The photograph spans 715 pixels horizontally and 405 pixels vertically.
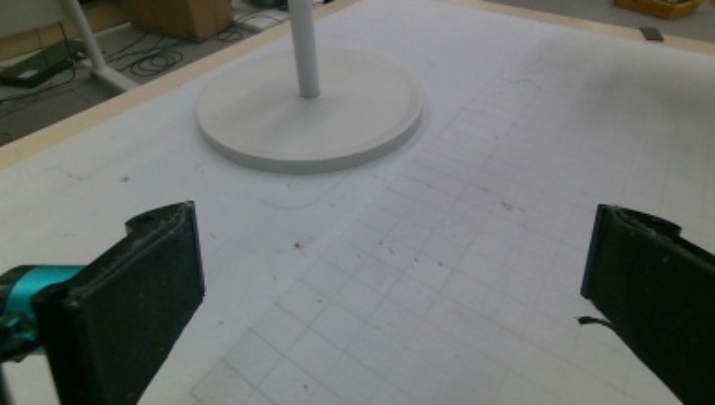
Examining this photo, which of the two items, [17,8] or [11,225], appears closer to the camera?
[11,225]

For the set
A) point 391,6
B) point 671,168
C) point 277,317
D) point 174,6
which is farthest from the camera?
point 174,6

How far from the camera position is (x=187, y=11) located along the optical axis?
1.92 m

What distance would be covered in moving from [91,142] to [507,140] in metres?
0.35

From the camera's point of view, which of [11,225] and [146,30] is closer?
[11,225]

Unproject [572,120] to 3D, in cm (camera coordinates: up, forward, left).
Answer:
(7.4, 35.8, -19.2)

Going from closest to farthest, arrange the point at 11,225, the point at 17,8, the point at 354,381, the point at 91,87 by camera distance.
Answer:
1. the point at 354,381
2. the point at 11,225
3. the point at 17,8
4. the point at 91,87

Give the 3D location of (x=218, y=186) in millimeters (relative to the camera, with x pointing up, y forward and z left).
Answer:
(12, 291, 102)

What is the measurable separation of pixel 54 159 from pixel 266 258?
215mm

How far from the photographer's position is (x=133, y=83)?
5.184 feet

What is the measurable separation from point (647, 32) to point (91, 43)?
190.2 cm

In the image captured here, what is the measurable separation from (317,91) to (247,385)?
0.26m

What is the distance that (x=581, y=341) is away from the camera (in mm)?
205

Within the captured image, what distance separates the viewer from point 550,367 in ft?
0.64

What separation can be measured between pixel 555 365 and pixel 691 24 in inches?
109.69

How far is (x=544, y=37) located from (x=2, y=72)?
2.19 m

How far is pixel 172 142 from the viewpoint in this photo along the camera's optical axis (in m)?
0.33

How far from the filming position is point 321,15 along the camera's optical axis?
0.56 m

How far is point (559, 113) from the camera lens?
1.205 feet

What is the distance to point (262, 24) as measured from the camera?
2.08 metres

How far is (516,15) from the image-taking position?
0.59 meters

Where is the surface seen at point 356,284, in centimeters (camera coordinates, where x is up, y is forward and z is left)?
(-4.7, 22.9, 0.1)

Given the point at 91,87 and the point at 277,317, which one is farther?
the point at 91,87
